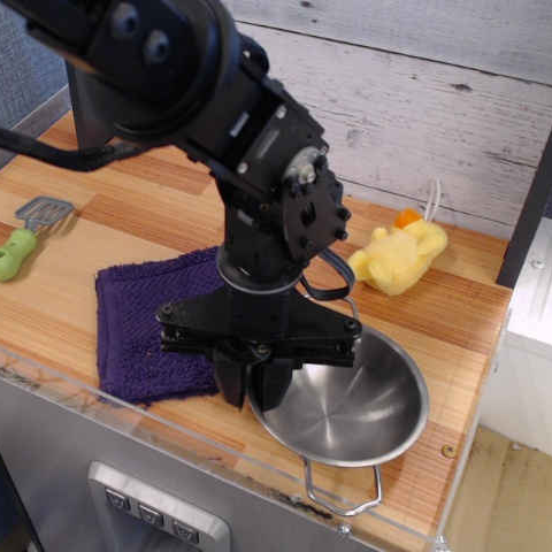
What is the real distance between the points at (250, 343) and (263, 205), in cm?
8.2
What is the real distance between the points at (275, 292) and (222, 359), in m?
0.065
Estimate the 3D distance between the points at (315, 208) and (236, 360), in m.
0.108
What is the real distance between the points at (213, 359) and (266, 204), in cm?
9.9
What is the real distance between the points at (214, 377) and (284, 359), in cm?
4.1
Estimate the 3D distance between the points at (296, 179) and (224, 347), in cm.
12.9
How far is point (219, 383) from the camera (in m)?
0.375
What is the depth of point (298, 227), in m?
0.278
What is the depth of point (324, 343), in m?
0.366
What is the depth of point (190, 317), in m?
0.354
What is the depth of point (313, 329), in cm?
34.9
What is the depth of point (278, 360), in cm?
35.6
